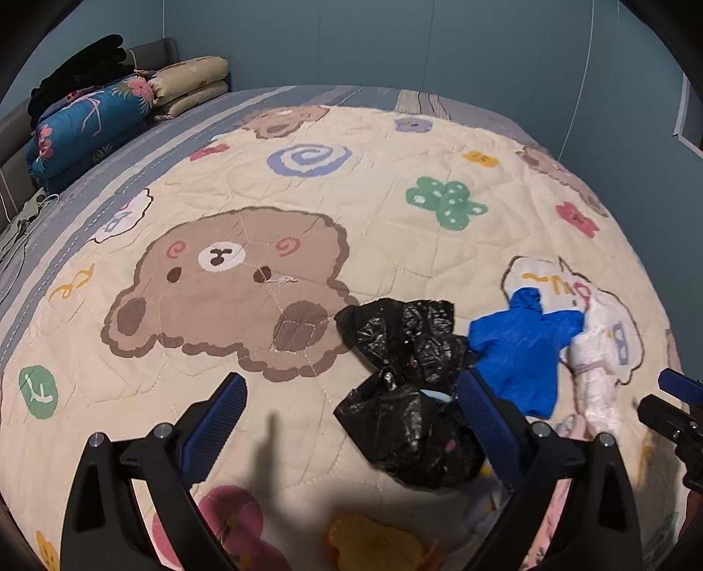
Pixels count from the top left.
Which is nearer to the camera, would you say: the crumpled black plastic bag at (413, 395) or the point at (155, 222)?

crumpled black plastic bag at (413, 395)

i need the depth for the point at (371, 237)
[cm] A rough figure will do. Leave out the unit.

24

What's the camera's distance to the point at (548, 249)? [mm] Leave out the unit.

243

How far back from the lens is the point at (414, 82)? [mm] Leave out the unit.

1072

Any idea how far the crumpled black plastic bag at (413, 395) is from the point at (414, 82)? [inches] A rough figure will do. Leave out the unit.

62

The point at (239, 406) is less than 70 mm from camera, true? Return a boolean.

False

